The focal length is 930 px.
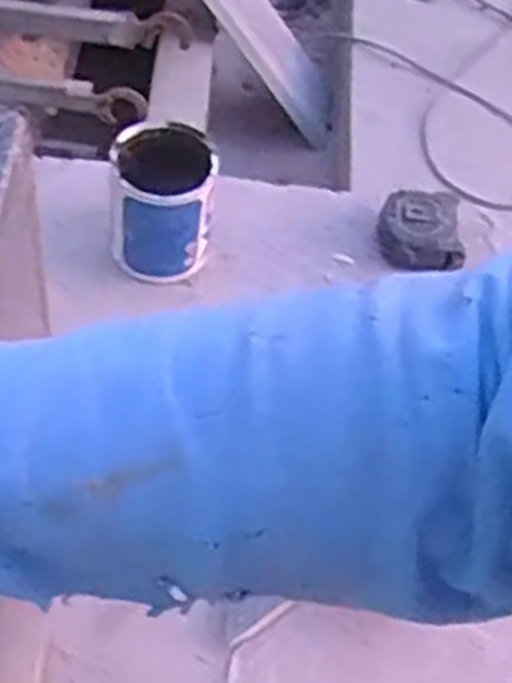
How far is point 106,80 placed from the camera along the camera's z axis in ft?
6.51

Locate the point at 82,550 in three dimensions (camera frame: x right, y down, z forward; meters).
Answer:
(-0.054, 0.065, 0.283)

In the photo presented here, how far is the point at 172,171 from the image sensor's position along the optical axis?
0.92 m

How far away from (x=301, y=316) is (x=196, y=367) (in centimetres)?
3.5

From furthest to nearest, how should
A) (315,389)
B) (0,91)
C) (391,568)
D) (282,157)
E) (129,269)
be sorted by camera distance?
(282,157) → (0,91) → (129,269) → (391,568) → (315,389)

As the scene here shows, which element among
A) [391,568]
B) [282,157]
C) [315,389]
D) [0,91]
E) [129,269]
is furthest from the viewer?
[282,157]

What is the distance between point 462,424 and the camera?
0.26 m

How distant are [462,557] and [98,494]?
115 millimetres

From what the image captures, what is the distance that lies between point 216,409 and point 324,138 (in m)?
2.10

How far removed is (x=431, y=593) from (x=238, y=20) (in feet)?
6.43

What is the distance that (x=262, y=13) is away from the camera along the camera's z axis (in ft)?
7.09

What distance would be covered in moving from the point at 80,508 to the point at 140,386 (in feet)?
0.13

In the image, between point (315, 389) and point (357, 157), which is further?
point (357, 157)

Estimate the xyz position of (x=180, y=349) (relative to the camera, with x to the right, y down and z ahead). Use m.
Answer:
(-0.023, 0.002, 0.277)

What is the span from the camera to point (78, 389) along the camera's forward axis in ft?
0.86

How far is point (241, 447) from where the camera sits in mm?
262

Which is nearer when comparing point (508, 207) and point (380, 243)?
point (380, 243)

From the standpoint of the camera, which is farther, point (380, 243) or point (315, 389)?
point (380, 243)

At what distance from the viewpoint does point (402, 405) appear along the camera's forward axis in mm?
260

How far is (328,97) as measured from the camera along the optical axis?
239.5 cm

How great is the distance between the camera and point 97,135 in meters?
2.02

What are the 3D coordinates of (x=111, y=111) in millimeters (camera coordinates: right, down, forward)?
(-305, -479, 1962)
